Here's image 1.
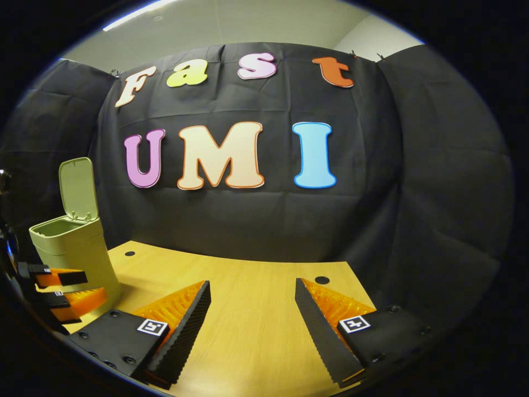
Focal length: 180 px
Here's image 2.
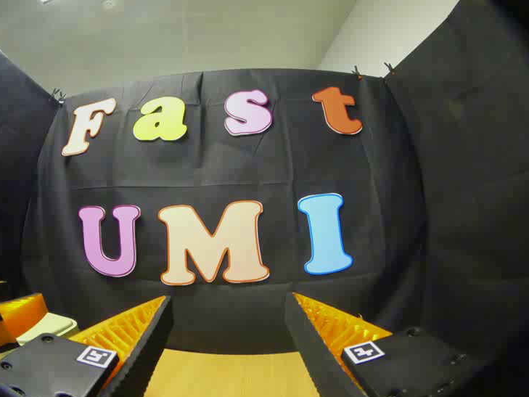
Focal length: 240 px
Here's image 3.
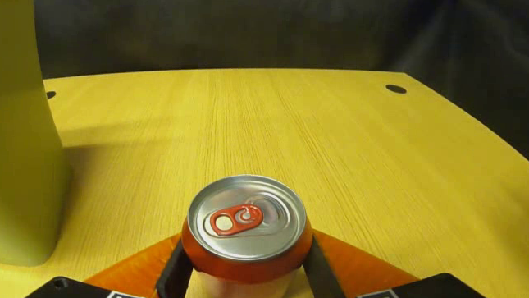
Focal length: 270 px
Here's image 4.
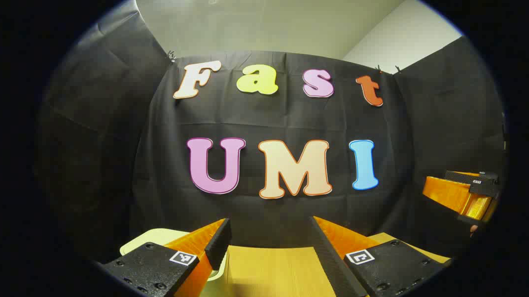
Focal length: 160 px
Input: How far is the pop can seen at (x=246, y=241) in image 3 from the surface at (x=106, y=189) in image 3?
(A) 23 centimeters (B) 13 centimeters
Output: A
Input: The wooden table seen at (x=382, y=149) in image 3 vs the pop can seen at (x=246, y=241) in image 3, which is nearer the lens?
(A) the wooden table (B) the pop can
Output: B
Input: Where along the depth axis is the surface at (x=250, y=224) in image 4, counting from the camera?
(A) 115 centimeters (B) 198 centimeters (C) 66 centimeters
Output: C
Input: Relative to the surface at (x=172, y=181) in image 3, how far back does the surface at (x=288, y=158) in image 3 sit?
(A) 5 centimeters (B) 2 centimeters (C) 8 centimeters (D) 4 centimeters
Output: A
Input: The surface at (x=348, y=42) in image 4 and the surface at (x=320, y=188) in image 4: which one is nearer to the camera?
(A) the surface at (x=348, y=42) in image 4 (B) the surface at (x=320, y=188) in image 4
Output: B
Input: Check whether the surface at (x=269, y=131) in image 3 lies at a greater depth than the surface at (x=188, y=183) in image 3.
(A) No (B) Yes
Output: B
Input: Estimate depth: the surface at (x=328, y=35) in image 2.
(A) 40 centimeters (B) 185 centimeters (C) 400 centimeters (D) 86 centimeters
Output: B
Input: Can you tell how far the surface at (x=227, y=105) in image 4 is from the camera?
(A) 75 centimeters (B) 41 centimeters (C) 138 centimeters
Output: A
